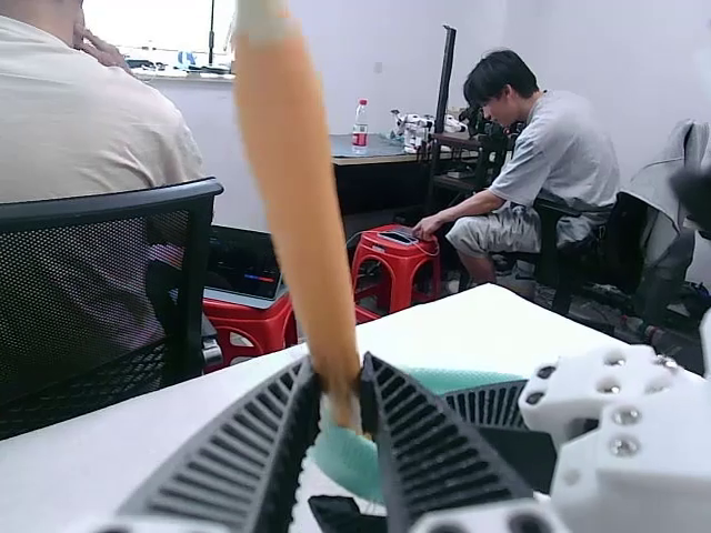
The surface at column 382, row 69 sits 2686 millimetres from the camera.
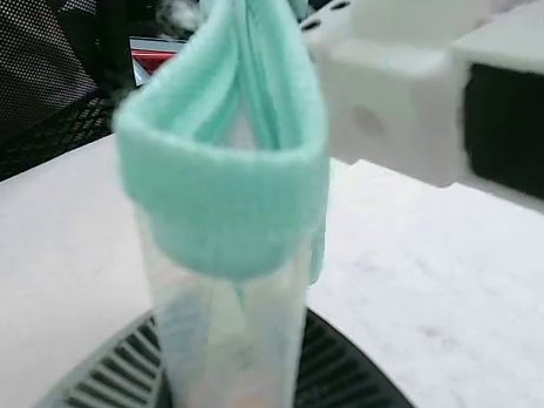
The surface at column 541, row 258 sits 337 millimetres from the camera.
